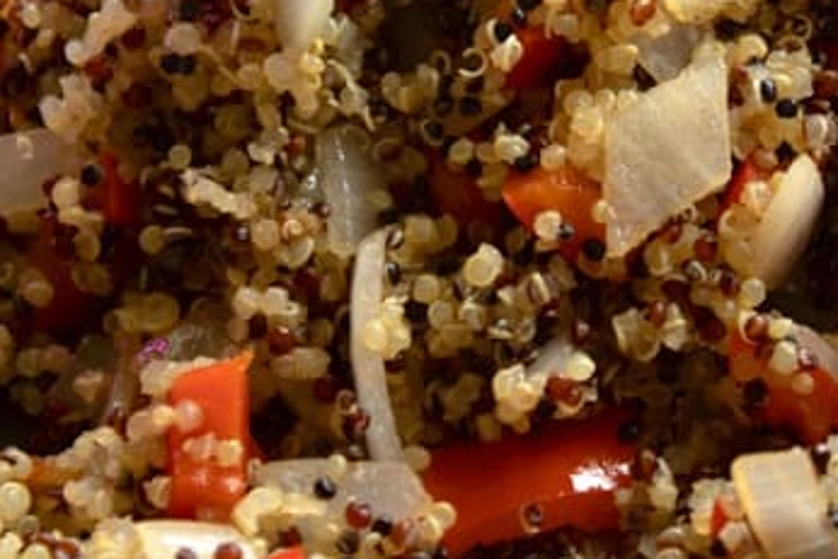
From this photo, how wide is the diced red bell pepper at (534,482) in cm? 1.0 cm
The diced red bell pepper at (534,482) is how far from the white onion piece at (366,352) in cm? 2.2 cm
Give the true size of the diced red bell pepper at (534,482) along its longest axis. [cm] 2.1 cm
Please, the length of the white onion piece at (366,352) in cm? 2.3 cm
